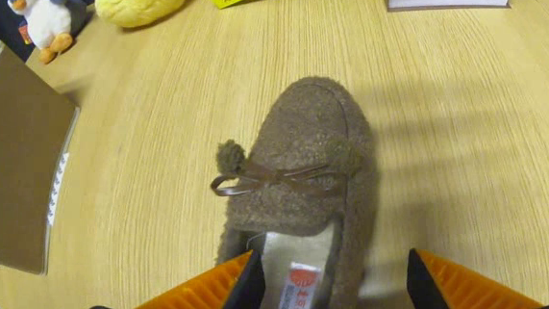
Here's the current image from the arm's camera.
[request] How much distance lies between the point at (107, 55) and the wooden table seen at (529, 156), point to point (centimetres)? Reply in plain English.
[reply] roughly 55.2 cm
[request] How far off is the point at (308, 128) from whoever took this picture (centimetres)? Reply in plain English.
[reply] Maybe 18.8 cm.
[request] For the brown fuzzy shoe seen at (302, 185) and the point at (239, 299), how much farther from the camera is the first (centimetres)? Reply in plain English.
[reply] The brown fuzzy shoe seen at (302, 185) is farther by 5.3 cm.
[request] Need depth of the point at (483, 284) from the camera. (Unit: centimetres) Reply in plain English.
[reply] Maybe 9.5 cm.
